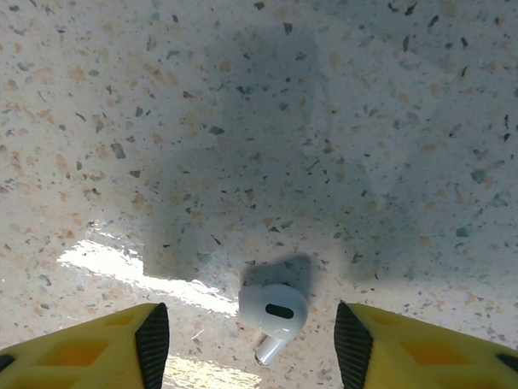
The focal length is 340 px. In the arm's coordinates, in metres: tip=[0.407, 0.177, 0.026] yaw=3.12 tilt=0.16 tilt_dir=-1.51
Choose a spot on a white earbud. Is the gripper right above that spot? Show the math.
White earbud: pixel (274, 309)
Where the gripper would land: (251, 309)
Offset right in the picture: about 0.006 m
Offset up in the picture: about 0.002 m
Picture right, in the arm's axes = (cos(yaw), sin(yaw)) = (cos(3.12), sin(3.12)) = (-1.000, 0.022)
Picture up, in the arm's axes = (-sin(yaw), cos(yaw)) = (-0.022, -1.000)
Move = offset right * picture right + offset up * picture up = 0.006 * (-1.000, 0.022) + 0.002 * (-0.022, -1.000) = (-0.006, -0.002) m
Target = tip + move = (0.407, 0.177) + (-0.006, -0.002) = (0.401, 0.175) m
Distance to move = sqrt((-0.006)^2 + (-0.002)^2) = 0.006 m
Lined up (within 0.02 m)? 0.006 < 0.02, so yes
